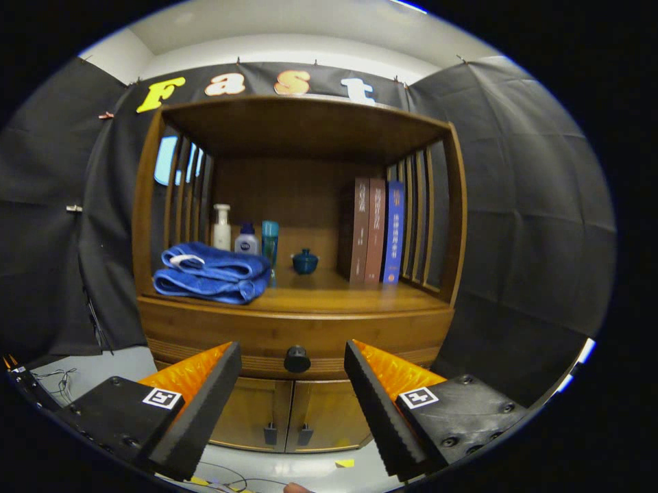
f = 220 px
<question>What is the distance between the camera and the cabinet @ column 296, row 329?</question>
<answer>0.299m</answer>
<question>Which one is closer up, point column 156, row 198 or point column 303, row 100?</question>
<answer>point column 303, row 100</answer>
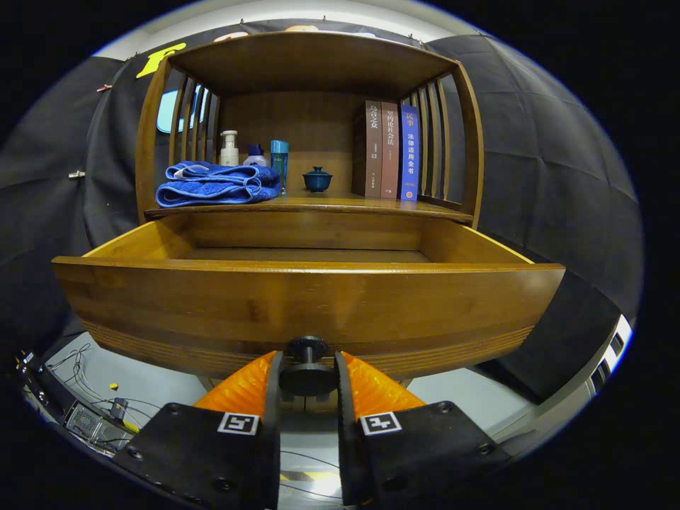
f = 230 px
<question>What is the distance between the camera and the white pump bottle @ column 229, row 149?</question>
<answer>0.437m</answer>
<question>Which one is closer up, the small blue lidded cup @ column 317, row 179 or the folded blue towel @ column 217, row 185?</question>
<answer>the folded blue towel</answer>
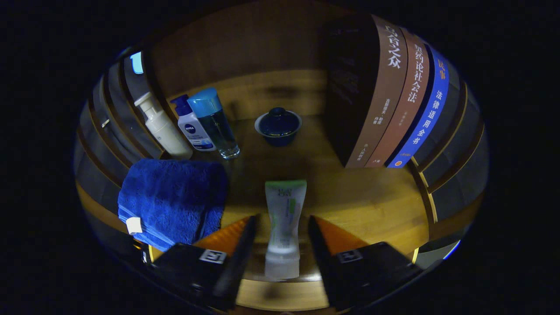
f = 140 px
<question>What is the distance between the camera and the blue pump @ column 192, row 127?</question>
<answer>0.199m</answer>
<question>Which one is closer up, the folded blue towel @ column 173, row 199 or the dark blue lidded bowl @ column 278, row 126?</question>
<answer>the folded blue towel</answer>
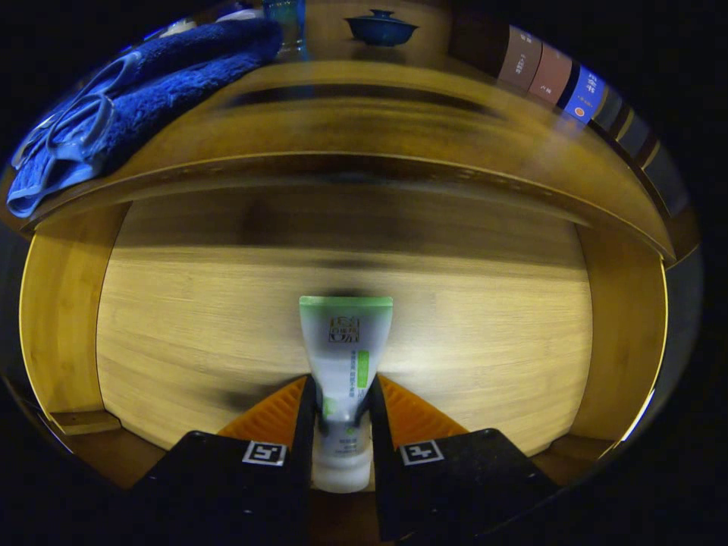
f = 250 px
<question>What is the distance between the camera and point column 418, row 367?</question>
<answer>0.153m</answer>
